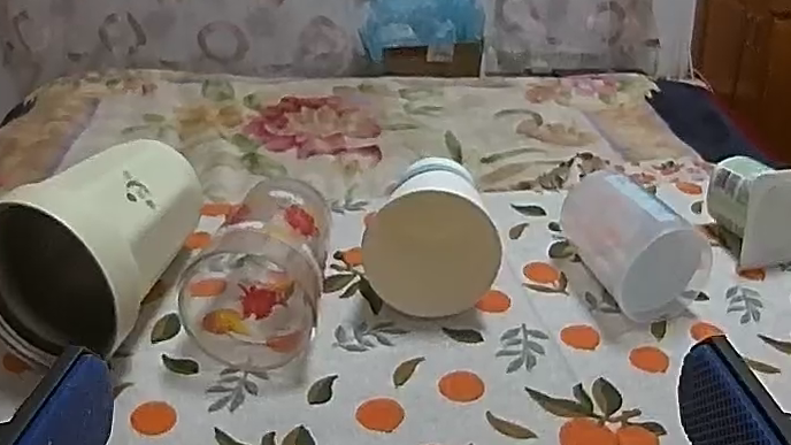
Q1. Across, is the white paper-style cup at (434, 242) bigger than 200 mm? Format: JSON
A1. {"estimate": false}

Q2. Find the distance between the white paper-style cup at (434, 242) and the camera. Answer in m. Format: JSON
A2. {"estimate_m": 0.350}

